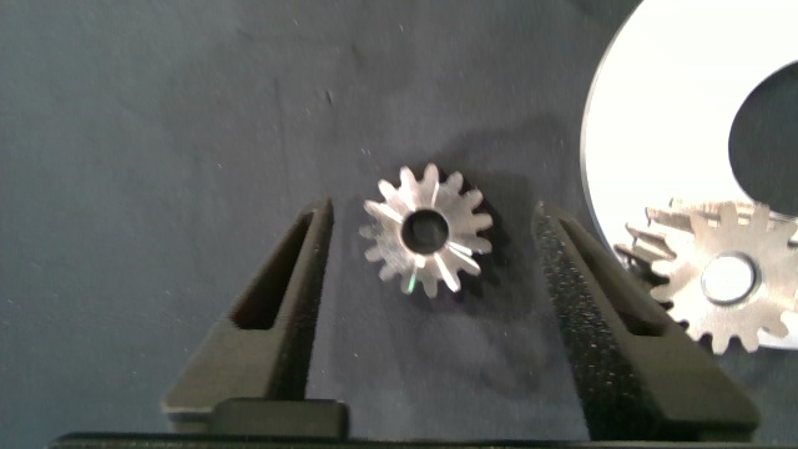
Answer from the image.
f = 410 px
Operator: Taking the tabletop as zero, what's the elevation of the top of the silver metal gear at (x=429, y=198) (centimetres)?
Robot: 2.5
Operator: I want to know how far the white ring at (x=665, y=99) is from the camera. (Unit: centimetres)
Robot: 12.9
